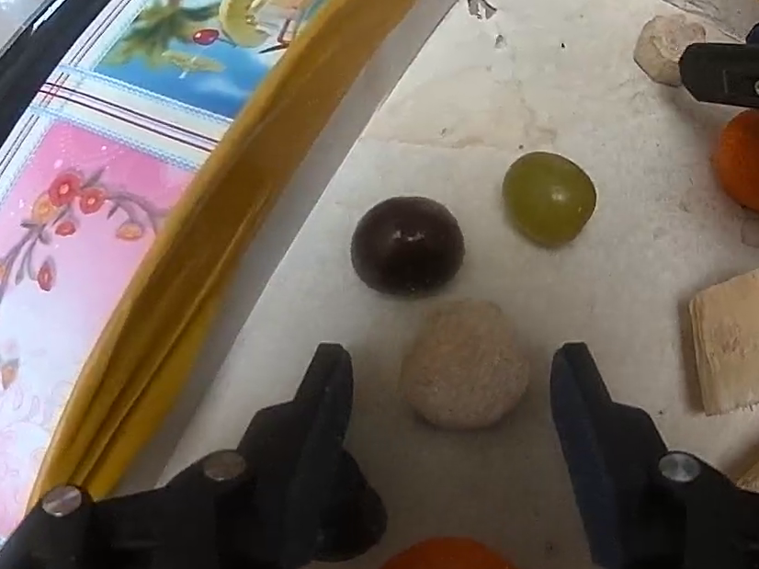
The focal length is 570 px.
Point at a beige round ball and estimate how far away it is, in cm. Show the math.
Pixel: (465, 374)
Edges: (465, 300), (465, 430)
Size in pixels = 430 - 300 = 130 px
Actual size: about 3.0 cm
Distance from the camera = focal length * actual size / size in pixels = 570 * 3.0 / 130 = 13.2 cm
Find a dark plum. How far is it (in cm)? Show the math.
Pixel: (407, 242)
Edges: (350, 247), (464, 247)
Size in pixels = 464 - 350 = 114 px
Actual size: about 2.7 cm
Distance from the camera = focal length * actual size / size in pixels = 570 * 2.7 / 114 = 13.5 cm
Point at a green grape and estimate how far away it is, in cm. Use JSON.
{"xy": [547, 198], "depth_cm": 14.3}
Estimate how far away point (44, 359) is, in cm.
12.4
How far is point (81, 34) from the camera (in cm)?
18.0
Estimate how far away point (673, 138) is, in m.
0.180
